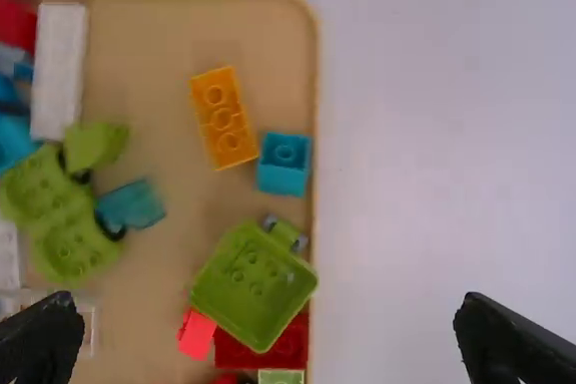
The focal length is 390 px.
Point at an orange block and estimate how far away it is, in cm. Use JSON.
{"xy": [224, 118], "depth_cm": 26.7}
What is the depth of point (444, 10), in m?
0.269
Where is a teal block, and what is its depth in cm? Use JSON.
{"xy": [283, 165], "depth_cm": 26.4}
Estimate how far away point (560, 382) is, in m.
0.063
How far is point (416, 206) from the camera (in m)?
0.282
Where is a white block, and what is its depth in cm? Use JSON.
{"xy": [56, 67], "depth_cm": 27.6}
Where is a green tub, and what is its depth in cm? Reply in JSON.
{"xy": [254, 287], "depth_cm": 25.8}
